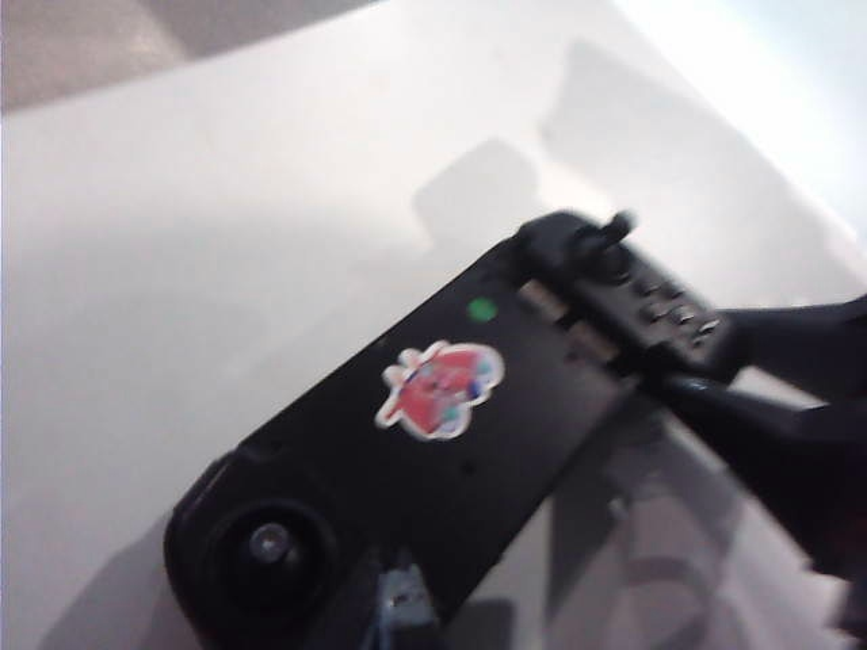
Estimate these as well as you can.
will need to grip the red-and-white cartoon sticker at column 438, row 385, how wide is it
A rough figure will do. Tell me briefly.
Maybe 4 centimetres.
